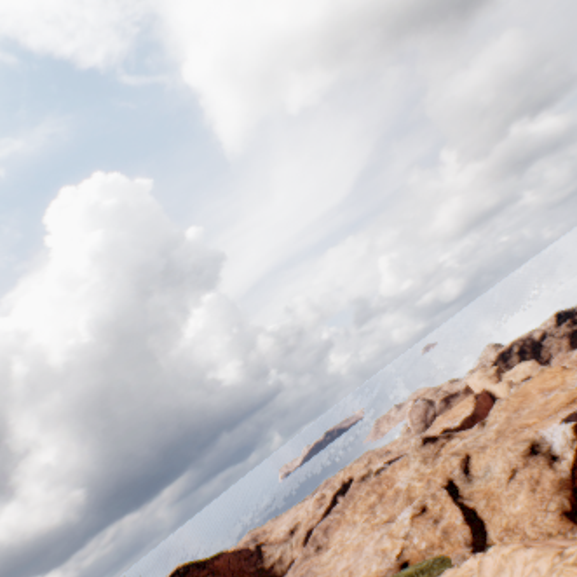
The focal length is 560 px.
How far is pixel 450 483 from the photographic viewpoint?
2039 inches

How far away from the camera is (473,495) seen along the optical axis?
48669 millimetres

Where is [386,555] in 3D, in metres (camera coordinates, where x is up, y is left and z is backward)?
(-21.87, -7.70, -47.20)

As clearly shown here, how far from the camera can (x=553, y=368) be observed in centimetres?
6173

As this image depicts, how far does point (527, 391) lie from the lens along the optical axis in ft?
203

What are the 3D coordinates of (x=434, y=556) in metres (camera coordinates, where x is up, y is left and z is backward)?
(-19.99, -10.62, -43.18)

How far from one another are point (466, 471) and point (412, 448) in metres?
20.9

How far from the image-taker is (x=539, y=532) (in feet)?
129

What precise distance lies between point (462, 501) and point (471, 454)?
6.50m

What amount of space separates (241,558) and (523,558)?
56783 mm

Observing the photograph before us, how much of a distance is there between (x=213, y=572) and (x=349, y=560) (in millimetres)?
27284

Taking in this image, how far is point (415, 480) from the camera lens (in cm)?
5516

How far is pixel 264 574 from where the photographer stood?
240ft

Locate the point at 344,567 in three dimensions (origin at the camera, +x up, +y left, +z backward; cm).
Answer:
(-2449, -459, -5027)

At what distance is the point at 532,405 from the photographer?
2299 inches

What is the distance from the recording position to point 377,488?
71.0 metres
